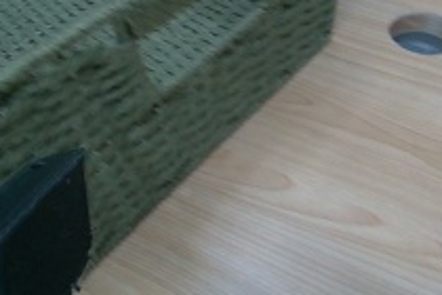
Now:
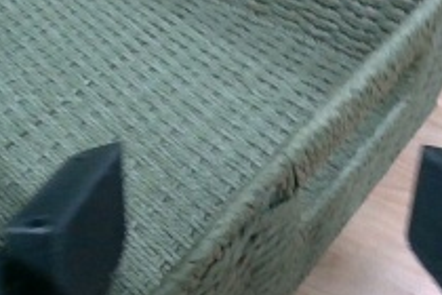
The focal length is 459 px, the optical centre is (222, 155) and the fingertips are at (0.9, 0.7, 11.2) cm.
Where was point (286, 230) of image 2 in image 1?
[129, 71]
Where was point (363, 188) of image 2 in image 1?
[245, 91]
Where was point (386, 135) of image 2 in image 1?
[248, 35]
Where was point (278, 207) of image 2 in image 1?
[117, 46]
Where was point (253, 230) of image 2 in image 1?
[93, 57]
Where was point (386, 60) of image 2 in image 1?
out of view
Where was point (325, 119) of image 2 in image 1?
out of view
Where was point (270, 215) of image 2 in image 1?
[109, 51]
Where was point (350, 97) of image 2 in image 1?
out of view
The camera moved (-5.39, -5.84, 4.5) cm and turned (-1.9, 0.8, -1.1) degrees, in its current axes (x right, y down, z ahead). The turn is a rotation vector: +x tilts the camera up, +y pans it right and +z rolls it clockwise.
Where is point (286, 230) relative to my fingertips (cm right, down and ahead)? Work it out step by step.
Same point in image 1: (129, 71)
Lens distortion: small
Without the rotation = (129, 71) rotated by (1.9, -0.8, 1.1) degrees = (123, 53)
Disparity in y = 53 - 230 = -177 px
Pixels from centre = 53 - 155 = -102 px
Depth = (focal length · move down - pixels from centre · move ahead) / disparity = (459 · (-5.84) - (-102) · 4.5) / (-177) = (-2680.56 - (-459)) / (-177) = -2221.56 / (-177) = 12.6 cm
Right of the camera = (x - centre x) · depth / focal length = (286 - 222) · 12.6 / 459 = 1.8 cm
Down from the camera = (y - centre y) · depth / focal length = (230 - 155) · 12.6 / 459 = 2.1 cm
Offset = (right, down, depth) - fingertips = (1.8, 2.1, 12.6) - (0.9, 0.7, 11.2) = (0.9, 1.4, 1.4) cm
Would closing now pinch that exact spot? maybe
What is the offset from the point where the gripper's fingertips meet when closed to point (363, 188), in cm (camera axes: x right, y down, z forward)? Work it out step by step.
Same point in image 1: (245, 91)
Lens distortion: small
Without the rotation = (245, 91) rotated by (1.9, -0.8, 1.1) degrees = (240, 76)
Disparity in x = 240 - 363 = -123 px
Pixels from centre = 240 - 222 = 18 px
Depth = (focal length · move right - pixels from centre · move ahead) / disparity = (459 · (-5.39) - 18 · 4.5) / (-123) = (-2474.01 - 81) / (-123) = -2555.01 / (-123) = 20.8 cm
Right of the camera = (x - centre x) · depth / focal length = (363 - 222) · 20.8 / 459 = 6.4 cm
Down from the camera = (y - centre y) · depth / focal length = (188 - 155) · 20.8 / 459 = 1.5 cm
Offset = (right, down, depth) - fingertips = (6.4, 1.5, 20.8) - (0.9, 0.7, 11.2) = (5.5, 0.8, 9.6) cm
Would closing now pinch that exact spot? no
